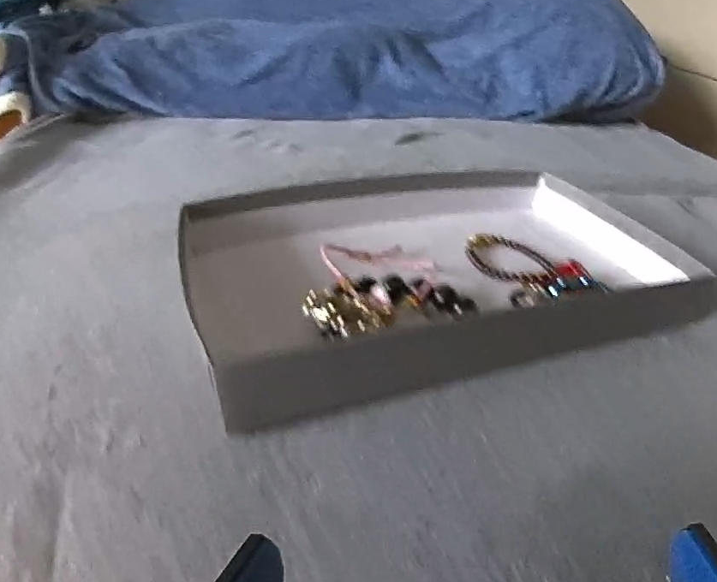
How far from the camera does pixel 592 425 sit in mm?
207

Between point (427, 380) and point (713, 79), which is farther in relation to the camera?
point (713, 79)

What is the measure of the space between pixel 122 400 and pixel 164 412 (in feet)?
0.084

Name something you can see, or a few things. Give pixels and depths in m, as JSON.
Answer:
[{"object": "blue duvet", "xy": [376, 44], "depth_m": 0.955}, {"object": "shallow grey tray", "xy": [461, 347], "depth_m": 0.223}]

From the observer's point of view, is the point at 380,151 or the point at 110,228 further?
the point at 380,151

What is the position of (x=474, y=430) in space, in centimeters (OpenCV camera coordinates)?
(4.7, 5.7, 20.6)

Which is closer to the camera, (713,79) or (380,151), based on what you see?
(380,151)

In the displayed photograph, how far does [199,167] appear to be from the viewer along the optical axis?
564 millimetres

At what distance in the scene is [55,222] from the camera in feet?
1.439

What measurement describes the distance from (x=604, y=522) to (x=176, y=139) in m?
0.724

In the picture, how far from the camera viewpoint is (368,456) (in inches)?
7.67

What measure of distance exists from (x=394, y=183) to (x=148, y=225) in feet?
0.669

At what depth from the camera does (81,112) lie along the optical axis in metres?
0.850

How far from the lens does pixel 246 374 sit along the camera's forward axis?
0.624 feet

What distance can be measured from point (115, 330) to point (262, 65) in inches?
30.70

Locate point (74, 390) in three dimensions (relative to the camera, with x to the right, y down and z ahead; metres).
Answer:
(-0.143, 0.040, 0.232)

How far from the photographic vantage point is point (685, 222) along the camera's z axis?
1.567 ft

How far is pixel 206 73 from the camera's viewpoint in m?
0.906
